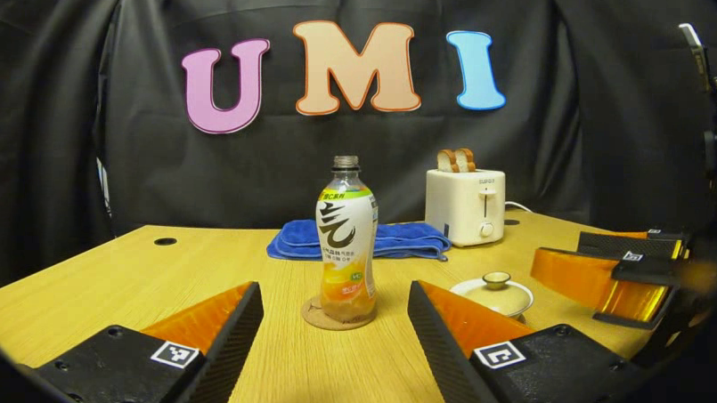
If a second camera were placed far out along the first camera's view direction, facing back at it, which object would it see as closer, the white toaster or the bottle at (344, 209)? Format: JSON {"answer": "the white toaster"}
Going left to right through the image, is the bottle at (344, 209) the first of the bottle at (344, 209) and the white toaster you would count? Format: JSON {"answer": "yes"}
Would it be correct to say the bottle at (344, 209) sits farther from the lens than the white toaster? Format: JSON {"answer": "no"}
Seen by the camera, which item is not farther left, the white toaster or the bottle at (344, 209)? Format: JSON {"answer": "the white toaster"}
